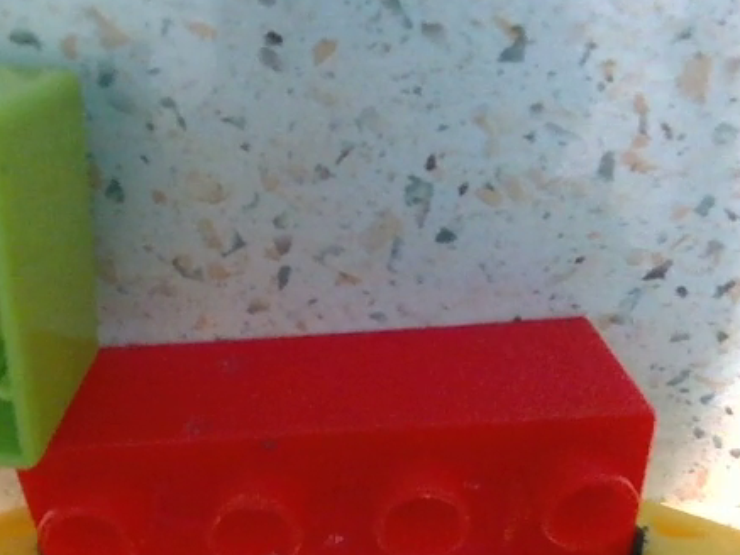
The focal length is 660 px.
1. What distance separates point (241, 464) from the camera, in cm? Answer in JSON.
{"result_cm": 6.5}
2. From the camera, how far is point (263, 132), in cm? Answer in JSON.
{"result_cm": 6.9}
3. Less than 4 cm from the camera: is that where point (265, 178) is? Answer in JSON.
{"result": false}
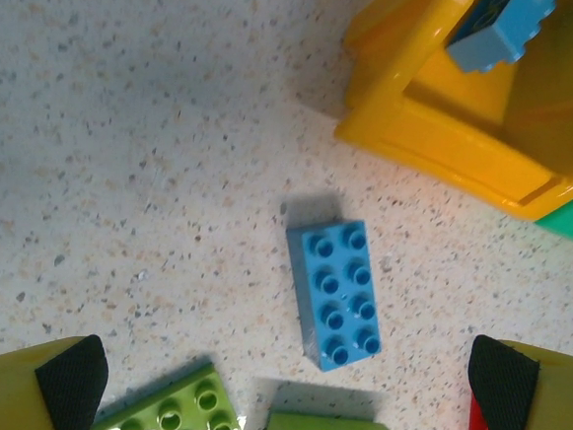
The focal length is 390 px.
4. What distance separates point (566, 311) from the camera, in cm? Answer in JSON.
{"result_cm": 25.2}
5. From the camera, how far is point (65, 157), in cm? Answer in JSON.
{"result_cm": 14.7}
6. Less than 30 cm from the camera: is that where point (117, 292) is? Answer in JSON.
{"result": true}
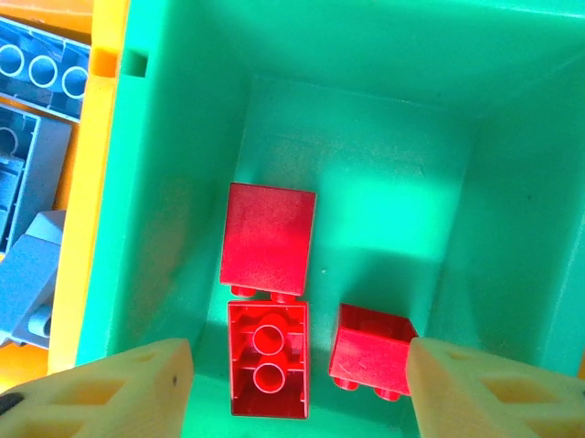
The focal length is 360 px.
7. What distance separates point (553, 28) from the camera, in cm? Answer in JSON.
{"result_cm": 8.1}
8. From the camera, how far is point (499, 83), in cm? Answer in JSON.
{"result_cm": 11.4}
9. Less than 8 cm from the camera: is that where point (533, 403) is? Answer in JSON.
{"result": true}
